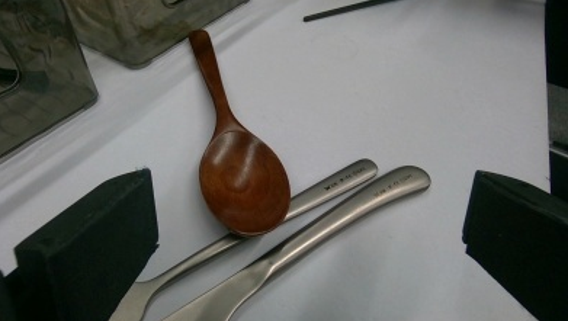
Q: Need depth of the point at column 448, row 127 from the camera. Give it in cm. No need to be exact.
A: 22 cm
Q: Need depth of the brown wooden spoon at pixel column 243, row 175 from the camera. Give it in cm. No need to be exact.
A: 15 cm
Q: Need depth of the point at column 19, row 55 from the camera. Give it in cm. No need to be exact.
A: 15 cm
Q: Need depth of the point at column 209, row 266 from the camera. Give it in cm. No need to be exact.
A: 14 cm
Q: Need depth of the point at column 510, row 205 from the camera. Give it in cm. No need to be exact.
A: 7 cm
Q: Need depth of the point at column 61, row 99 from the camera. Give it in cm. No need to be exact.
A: 17 cm
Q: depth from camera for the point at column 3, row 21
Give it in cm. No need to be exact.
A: 14 cm
